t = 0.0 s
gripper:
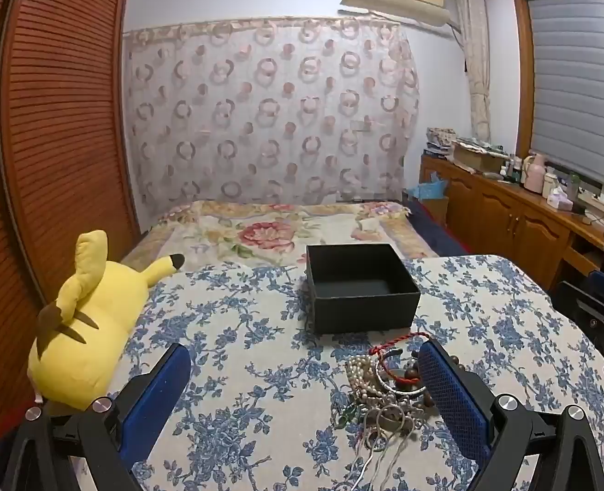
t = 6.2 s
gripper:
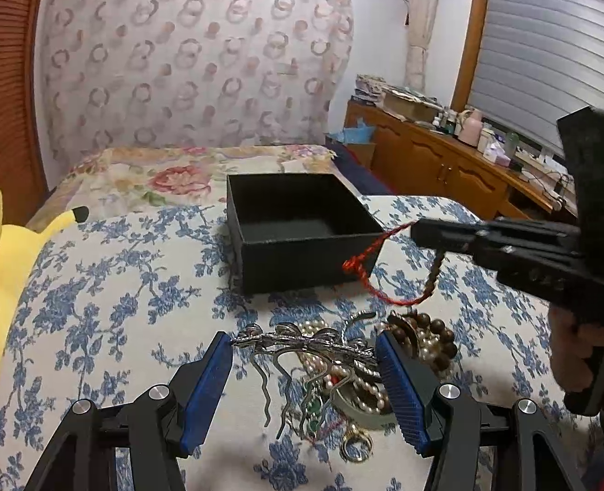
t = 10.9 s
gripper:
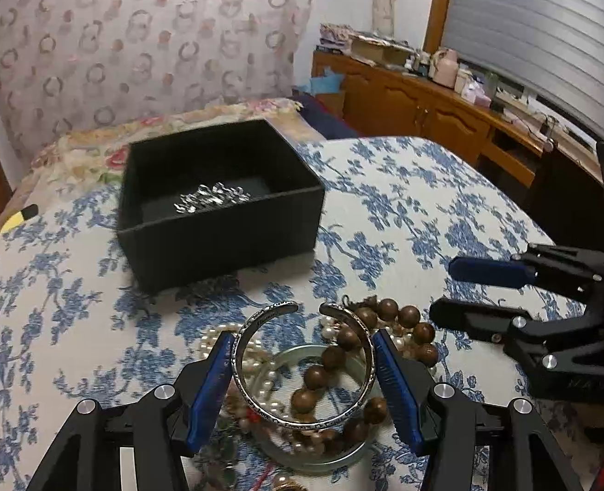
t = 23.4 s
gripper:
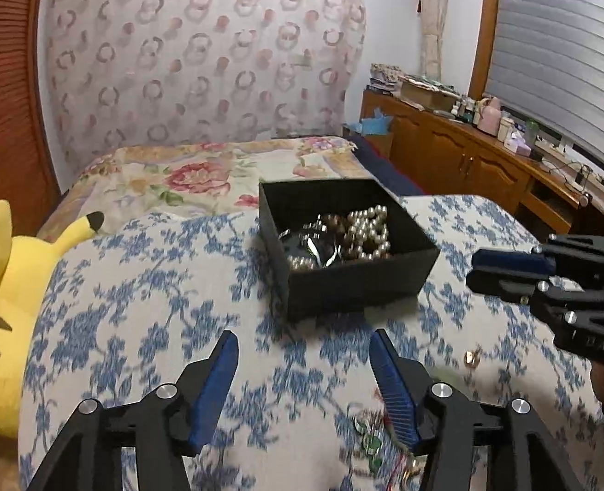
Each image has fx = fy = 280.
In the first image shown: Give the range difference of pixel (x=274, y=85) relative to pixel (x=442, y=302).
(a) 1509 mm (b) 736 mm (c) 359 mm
a

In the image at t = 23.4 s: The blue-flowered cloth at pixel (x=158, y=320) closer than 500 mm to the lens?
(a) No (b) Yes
b

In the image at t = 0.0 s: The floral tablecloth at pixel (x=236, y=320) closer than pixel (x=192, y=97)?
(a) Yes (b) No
a

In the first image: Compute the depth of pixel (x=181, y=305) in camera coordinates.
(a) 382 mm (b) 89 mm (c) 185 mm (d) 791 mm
a

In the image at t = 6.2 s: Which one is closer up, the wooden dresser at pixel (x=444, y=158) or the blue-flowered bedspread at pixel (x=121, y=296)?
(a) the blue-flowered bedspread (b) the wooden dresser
a

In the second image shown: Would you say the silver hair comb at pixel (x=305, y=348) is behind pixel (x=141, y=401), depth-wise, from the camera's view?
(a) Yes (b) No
a

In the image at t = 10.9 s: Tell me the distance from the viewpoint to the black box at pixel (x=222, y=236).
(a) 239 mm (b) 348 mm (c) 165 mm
c

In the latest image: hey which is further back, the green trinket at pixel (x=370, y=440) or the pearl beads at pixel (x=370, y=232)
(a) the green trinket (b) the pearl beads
b

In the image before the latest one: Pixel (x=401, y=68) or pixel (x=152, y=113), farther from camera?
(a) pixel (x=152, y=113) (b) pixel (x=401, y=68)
a

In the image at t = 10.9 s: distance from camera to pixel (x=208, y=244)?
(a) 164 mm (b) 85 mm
a

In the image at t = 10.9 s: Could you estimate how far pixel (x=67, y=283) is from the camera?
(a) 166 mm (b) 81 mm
a

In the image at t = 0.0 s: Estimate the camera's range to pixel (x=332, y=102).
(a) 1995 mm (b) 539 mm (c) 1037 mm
a

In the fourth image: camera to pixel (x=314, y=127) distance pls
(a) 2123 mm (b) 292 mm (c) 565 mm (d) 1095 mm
a

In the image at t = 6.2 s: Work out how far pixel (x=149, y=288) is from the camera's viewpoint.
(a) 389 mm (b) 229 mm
b

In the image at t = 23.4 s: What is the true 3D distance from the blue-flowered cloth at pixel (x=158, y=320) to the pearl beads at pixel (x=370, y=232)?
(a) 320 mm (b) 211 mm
b

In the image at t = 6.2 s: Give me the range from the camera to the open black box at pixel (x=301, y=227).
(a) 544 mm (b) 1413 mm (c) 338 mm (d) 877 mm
c

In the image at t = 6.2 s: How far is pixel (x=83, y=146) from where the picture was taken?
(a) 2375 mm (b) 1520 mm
b

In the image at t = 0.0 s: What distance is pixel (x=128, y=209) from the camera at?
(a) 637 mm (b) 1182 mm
b

